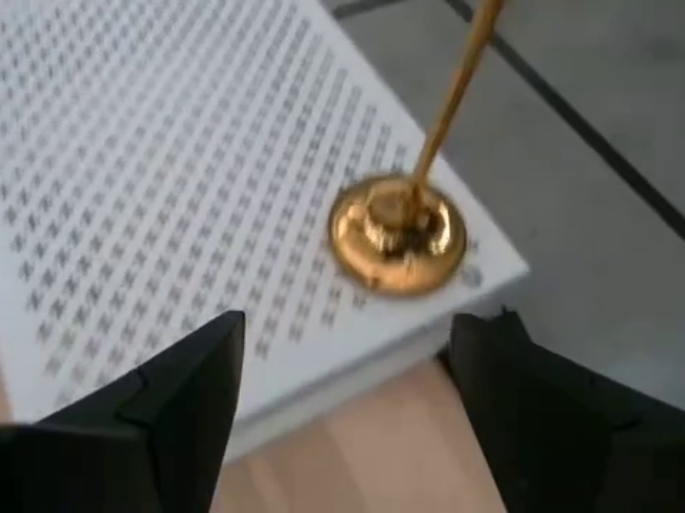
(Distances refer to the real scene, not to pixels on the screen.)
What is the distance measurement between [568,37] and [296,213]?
2.126 metres

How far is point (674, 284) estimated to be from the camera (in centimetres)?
146.0

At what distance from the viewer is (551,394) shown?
2.83 inches

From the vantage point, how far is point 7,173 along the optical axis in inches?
8.46

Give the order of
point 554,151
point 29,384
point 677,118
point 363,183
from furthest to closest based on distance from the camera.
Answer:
point 677,118
point 554,151
point 363,183
point 29,384

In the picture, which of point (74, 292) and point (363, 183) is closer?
point (74, 292)

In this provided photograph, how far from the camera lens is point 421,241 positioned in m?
0.212

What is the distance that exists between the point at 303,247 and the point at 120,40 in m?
0.177

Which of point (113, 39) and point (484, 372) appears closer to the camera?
point (484, 372)

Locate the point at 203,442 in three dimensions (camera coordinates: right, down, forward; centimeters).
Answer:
(-2.4, 3.2, 7.7)

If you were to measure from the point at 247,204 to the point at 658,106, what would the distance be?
2.067 metres

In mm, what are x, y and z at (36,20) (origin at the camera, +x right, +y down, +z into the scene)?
(-185, -143, 264)

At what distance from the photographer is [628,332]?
1368mm

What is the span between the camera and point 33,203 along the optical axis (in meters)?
0.208

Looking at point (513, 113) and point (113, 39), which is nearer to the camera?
point (113, 39)

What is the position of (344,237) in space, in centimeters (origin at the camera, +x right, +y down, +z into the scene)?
(0.1, -0.9, 21.3)

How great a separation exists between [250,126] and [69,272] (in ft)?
0.377

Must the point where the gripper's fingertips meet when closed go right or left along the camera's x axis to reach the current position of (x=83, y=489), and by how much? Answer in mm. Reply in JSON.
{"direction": "left", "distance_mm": 27}

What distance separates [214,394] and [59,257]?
155 millimetres

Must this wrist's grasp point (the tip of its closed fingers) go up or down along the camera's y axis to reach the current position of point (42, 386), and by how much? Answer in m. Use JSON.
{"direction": "down", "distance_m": 0.033}

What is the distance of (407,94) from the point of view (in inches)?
65.36

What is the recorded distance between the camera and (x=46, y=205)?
8.14 inches

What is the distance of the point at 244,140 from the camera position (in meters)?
0.236

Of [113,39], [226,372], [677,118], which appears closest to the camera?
[226,372]

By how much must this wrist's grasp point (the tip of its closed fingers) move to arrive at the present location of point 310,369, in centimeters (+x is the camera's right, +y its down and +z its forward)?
(-1.6, 2.8, 7.9)

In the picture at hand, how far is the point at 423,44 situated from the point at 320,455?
5.848 ft

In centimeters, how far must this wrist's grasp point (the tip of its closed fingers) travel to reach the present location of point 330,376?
8.9
